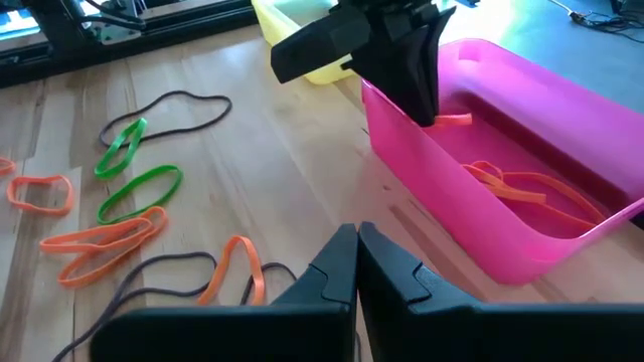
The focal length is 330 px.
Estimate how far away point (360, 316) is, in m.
0.193
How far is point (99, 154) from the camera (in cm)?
31.4
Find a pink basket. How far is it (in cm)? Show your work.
Location: (550, 130)
Edge pixels: (431, 211), (571, 83)
Span in the image = √((571 − 431)² + (211 − 83)²) = 190 px
Physical span ≈ 13.6 cm
Depth = focal length × physical span ÷ span in the image = 330 × 13.6 ÷ 190 = 23.6 cm
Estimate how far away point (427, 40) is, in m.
0.225
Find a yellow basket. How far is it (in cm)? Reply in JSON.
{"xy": [283, 28], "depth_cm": 36.8}
